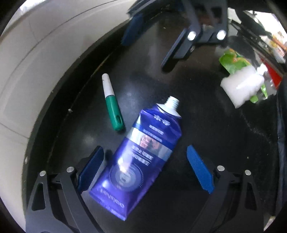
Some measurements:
1. What's the minimum gripper opening that fits around the green-and-white marker at (112,105), in centimetres? Digits only.
1.5
2. Report the point-to-point distance between the black counter at (206,129) and the blue capless tube at (141,154). Give it in centimetres. Digits only.
8.9
3. what depth is the green-and-white marker at (112,105) at
Give it in centimetres. Digits only.
13.5
4. Please compare the blue capless tube at (141,154) and the glossy black tabletop at (206,111) and say which is nearer to the camera.
blue capless tube
